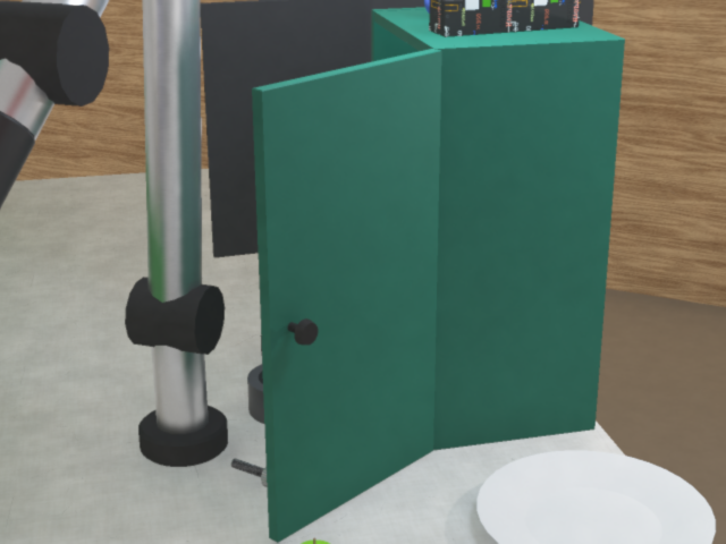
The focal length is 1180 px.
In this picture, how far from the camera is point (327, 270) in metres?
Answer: 1.25 m
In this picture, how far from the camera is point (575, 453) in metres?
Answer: 1.44 m
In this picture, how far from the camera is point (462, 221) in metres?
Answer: 1.39 m
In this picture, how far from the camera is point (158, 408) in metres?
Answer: 1.46 m
